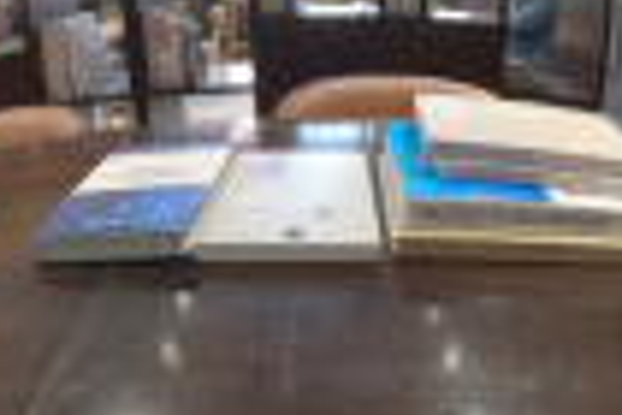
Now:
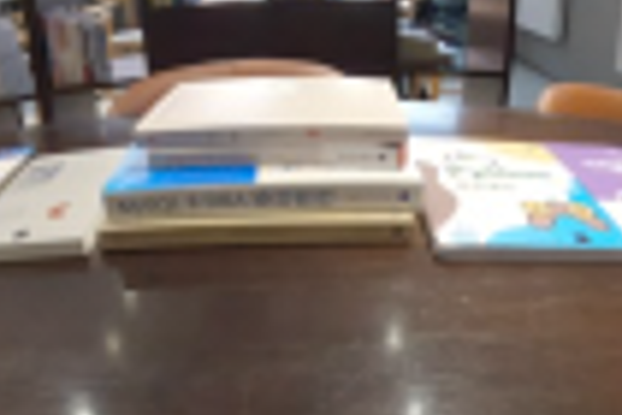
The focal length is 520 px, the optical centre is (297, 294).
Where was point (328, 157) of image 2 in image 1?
[600, 185]
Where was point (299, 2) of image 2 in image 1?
[407, 22]
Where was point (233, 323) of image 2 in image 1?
[574, 335]
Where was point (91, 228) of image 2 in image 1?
[380, 233]
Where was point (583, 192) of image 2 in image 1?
out of view
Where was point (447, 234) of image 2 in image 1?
out of view
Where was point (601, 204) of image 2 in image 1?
out of view
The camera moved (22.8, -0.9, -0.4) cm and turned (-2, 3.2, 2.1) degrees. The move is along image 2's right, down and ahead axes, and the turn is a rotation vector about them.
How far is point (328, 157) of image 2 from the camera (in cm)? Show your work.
Same point in image 1: (600, 185)
Lens distortion: too large to triangulate
Depth ≈ 43.4 cm
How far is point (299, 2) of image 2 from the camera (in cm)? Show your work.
Same point in image 1: (407, 22)
Lens distortion: too large to triangulate
Depth ≈ 134.9 cm
